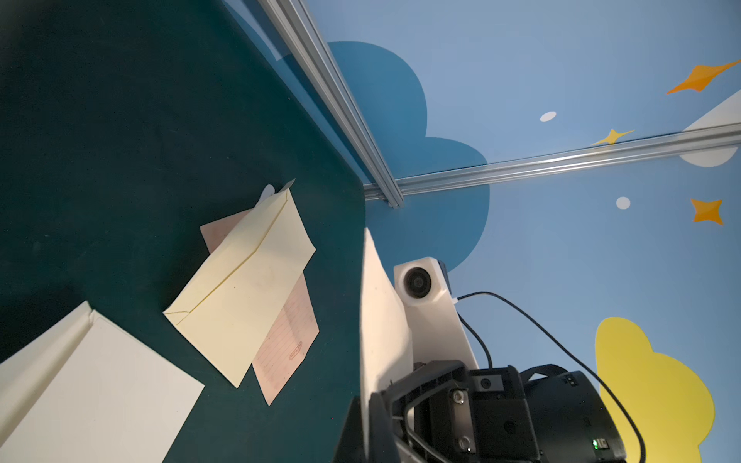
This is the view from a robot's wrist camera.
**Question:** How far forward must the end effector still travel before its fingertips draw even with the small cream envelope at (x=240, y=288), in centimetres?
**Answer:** 16.6 cm

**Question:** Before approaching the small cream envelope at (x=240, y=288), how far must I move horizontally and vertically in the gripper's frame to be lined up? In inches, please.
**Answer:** Left by 5.3 in, down by 2.8 in

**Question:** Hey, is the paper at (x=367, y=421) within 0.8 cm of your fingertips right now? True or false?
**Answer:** False

